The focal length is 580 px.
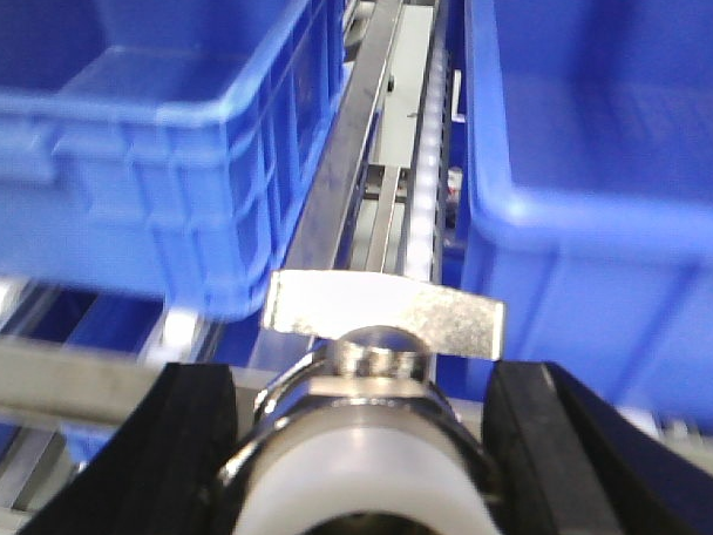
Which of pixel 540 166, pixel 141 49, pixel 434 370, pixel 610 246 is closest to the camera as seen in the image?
pixel 434 370

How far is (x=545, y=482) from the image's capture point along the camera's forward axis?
0.261 ft

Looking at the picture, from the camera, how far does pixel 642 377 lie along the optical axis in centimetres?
35.7

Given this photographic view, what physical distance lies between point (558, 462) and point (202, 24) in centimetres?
71.8

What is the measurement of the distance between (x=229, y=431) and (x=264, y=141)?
1.013ft

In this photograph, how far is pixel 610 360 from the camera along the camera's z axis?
0.35 metres

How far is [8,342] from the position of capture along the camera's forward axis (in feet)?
1.43

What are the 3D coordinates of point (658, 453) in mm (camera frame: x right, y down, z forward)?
(42, 26, 81)

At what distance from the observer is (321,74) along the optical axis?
0.56 metres

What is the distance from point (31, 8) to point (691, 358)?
0.68 m

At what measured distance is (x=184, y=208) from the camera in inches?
14.42

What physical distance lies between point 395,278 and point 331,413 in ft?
0.09

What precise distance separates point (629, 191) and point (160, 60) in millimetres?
550

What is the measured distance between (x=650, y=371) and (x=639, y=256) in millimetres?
113

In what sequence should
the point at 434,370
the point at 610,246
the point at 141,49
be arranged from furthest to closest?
the point at 141,49, the point at 610,246, the point at 434,370

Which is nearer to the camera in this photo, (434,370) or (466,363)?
(434,370)

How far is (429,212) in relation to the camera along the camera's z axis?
52.4 centimetres

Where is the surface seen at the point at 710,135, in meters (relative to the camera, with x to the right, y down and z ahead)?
(0.367, -0.137, 0.600)

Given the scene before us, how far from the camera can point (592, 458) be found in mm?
85

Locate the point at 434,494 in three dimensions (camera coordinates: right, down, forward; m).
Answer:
(0.010, 0.030, 0.079)

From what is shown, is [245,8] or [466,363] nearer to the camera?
[466,363]

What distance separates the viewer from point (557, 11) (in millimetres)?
625

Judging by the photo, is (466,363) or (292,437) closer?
(292,437)
